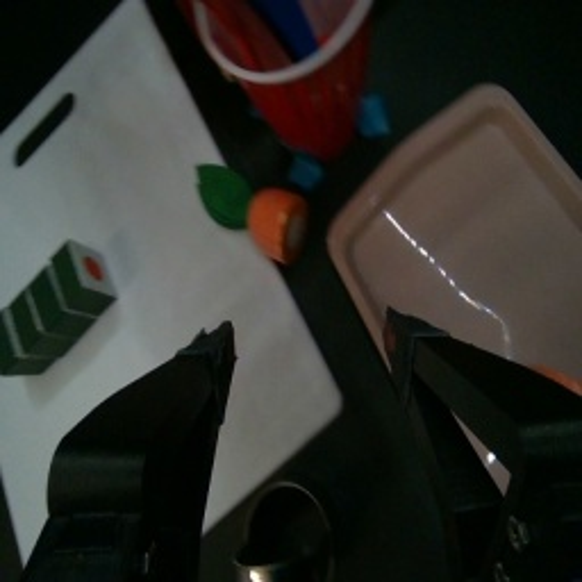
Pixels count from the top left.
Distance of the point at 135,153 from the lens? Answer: 31.7 centimetres
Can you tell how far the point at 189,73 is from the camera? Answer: 31.8 centimetres
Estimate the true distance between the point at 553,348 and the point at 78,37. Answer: 46.1 centimetres
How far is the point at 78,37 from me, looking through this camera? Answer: 35.8 centimetres
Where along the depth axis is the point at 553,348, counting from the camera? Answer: 22.3 centimetres
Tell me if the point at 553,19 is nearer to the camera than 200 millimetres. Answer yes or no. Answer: no
